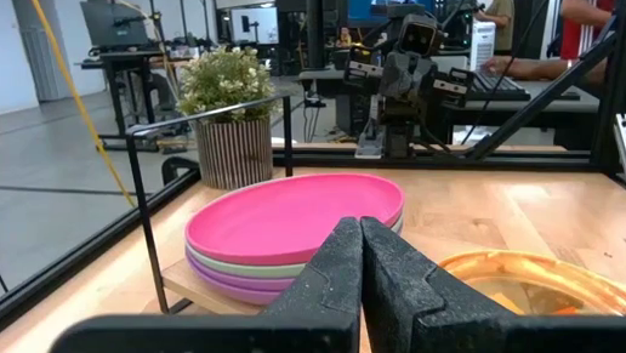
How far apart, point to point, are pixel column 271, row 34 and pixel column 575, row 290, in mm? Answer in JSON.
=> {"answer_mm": 4482}
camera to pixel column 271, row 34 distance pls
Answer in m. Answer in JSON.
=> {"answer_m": 4.394}
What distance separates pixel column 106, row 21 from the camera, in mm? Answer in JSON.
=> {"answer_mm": 3581}
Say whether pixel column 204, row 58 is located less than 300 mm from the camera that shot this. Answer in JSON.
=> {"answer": false}
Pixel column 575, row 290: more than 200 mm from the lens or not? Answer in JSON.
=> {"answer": true}
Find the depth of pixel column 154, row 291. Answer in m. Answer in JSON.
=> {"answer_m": 0.411}
